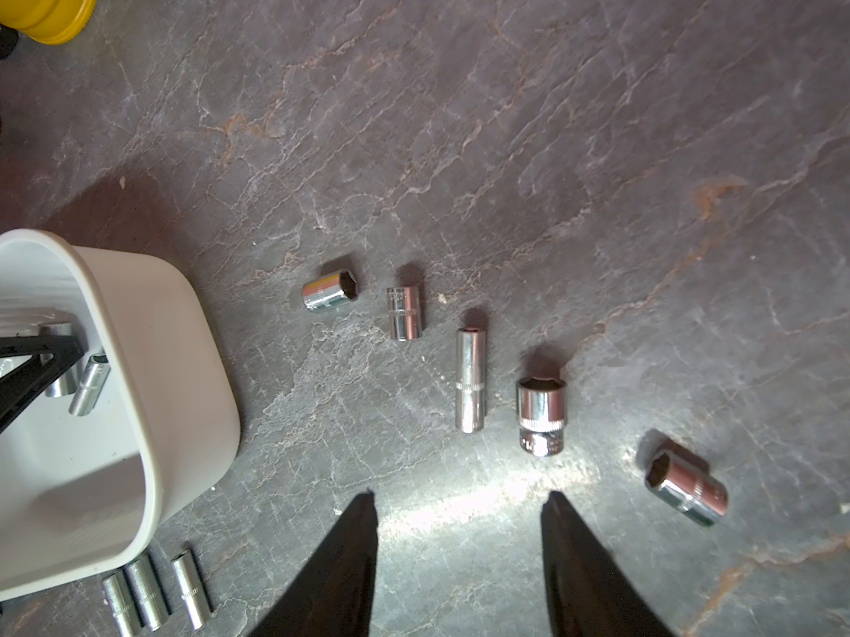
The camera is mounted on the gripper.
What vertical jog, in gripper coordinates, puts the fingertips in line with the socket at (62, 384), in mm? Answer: 68 millimetres down
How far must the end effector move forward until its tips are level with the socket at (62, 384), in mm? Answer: 140 millimetres
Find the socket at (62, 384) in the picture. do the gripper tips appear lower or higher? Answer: Lower
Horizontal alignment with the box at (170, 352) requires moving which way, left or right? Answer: Left
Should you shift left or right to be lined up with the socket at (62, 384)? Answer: Left
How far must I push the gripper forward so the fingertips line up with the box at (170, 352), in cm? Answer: 9.8 centimetres
